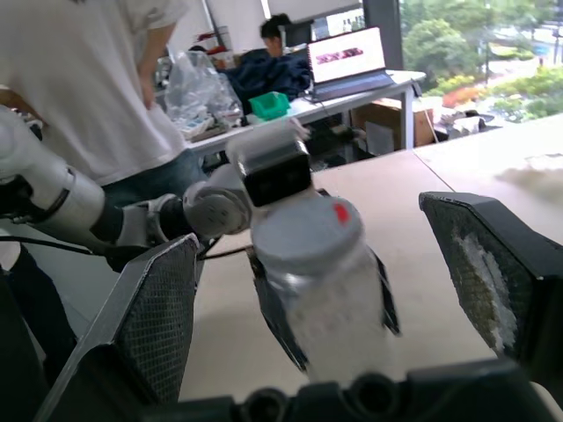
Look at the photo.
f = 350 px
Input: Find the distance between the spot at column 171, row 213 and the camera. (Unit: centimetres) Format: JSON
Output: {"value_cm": 35.3}
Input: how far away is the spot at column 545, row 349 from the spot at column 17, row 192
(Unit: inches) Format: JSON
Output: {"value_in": 13.0}
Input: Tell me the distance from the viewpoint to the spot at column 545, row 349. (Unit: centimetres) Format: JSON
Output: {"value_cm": 6.3}
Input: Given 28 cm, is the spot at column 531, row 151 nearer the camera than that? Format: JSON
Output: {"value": false}
